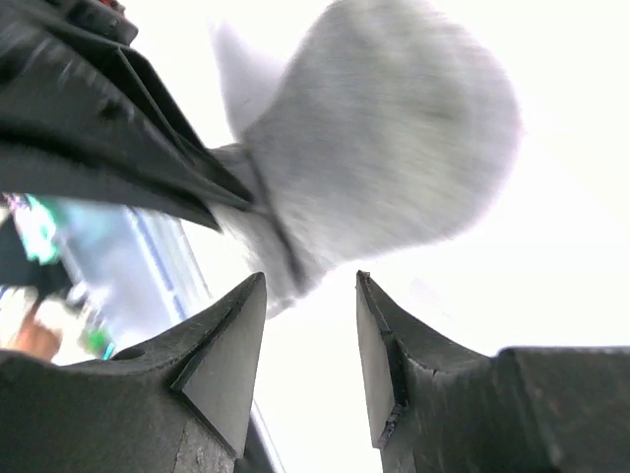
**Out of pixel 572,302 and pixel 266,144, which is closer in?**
pixel 572,302

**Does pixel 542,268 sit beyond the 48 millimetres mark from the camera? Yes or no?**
yes

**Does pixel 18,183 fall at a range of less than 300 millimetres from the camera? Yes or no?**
yes

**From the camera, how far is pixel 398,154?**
139 millimetres

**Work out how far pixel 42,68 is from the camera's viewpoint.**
92 millimetres

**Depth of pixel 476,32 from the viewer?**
107 millimetres

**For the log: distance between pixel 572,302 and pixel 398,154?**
73 millimetres

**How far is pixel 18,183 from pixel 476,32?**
137 millimetres

